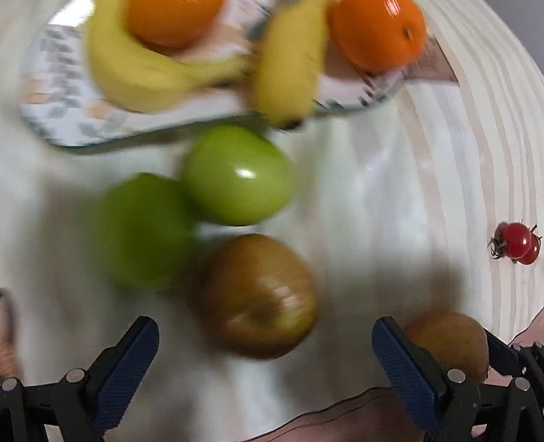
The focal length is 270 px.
| the reddish-brown apple at x=256, y=297 range from camera (cm) | 11.7 |
| the surface at x=357, y=168 camera distance (cm) | 14.5 |
| the surface at x=412, y=299-the surface at x=455, y=362 closer to camera | surface at x=455, y=362 |
